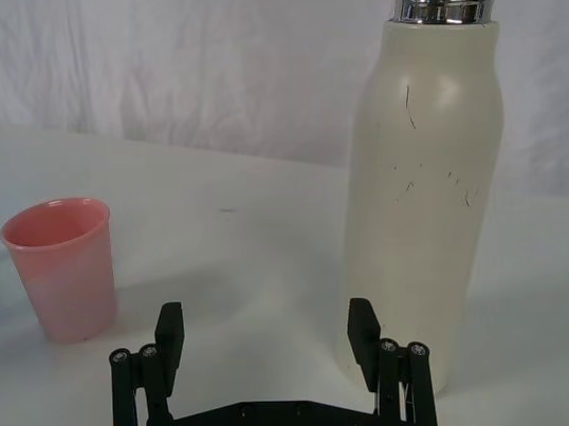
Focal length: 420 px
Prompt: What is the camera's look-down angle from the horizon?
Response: 29 degrees

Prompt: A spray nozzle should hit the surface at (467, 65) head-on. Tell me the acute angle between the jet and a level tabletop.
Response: 15 degrees

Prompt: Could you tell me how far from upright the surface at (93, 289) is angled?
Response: 4 degrees

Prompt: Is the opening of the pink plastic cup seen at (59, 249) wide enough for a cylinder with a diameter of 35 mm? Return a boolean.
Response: true

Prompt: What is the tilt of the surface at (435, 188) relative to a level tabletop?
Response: 88 degrees

